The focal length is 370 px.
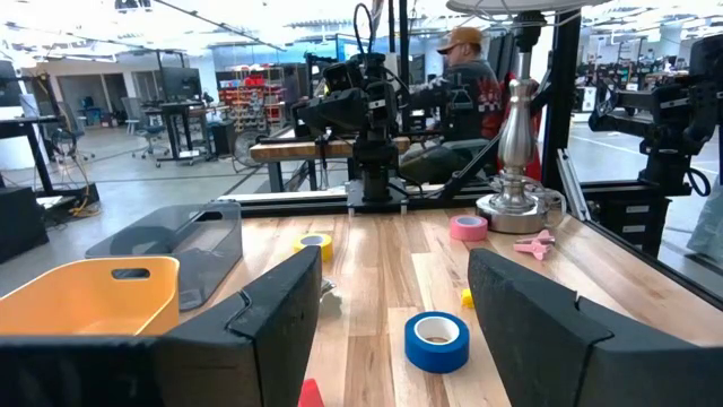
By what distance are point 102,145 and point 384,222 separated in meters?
5.32

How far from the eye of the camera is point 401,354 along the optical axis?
38.7 centimetres

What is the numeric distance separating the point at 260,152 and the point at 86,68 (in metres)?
4.54

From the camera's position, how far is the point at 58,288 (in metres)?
0.42

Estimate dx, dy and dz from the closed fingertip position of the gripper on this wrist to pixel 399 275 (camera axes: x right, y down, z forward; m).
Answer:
(0.042, 0.083, 0.436)

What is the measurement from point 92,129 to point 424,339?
587.3 cm

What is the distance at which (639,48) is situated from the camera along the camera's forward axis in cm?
412.2

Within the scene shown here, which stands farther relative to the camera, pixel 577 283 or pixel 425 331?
pixel 577 283

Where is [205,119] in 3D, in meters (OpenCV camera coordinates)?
(-2.036, -1.117, 4.658)

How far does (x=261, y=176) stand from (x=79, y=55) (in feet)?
9.81

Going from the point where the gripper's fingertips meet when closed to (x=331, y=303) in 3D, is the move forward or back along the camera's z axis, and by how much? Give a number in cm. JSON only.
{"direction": "forward", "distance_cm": 36.4}

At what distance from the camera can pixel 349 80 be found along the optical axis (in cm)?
59.9

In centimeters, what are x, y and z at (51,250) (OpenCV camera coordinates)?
(-220.4, 30.8, 254.8)

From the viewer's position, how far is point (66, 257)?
2438 mm

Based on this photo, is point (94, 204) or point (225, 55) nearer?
point (94, 204)

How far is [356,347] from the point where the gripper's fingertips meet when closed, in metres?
0.32

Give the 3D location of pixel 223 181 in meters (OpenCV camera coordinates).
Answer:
(-1.511, -0.270, 3.909)

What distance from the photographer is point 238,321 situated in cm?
6.3

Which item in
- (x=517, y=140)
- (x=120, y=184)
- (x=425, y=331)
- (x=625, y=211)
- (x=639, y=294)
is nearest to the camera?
(x=425, y=331)

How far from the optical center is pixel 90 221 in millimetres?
3028

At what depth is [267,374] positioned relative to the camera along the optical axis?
64 mm

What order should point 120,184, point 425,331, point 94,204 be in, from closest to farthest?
point 425,331 → point 94,204 → point 120,184

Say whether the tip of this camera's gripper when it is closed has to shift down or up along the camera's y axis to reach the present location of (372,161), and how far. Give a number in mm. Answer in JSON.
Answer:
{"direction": "up", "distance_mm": 112}

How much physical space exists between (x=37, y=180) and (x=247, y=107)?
224.8cm

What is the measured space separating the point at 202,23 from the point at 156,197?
238.0cm

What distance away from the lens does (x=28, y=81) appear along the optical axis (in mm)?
3520
